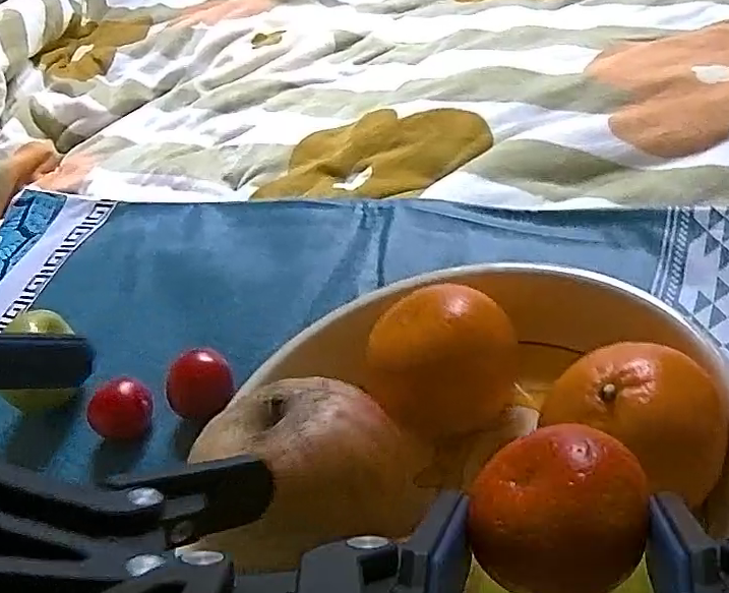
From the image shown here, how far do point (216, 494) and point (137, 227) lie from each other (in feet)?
1.186

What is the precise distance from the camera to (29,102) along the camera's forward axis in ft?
4.032

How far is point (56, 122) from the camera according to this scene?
1.225 metres

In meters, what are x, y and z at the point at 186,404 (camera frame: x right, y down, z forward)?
(-0.083, 0.048, 0.340)

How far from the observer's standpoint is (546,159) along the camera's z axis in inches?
28.78

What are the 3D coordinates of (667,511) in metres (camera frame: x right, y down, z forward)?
(0.049, 0.036, 0.115)

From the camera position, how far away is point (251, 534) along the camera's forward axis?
0.221 m

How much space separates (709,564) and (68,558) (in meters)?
0.115

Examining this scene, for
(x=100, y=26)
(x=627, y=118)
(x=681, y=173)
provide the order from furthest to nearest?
(x=100, y=26), (x=627, y=118), (x=681, y=173)

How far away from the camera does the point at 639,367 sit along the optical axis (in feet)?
0.707

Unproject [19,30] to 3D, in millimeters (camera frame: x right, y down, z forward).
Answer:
(-645, -470, 1210)

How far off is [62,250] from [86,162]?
0.690m

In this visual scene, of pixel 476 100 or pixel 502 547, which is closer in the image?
pixel 502 547

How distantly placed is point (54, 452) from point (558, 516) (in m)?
0.325

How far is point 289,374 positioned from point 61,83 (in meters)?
1.184

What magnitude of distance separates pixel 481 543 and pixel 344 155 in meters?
0.771

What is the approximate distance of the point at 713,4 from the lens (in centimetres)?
85.4

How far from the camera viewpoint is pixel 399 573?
10.3 centimetres

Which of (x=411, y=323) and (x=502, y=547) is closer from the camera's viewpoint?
(x=502, y=547)

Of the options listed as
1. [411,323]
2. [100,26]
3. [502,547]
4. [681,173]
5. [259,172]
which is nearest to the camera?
[502,547]

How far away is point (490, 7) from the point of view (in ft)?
3.436

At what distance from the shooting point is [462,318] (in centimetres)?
26.5

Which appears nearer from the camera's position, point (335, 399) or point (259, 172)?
point (335, 399)
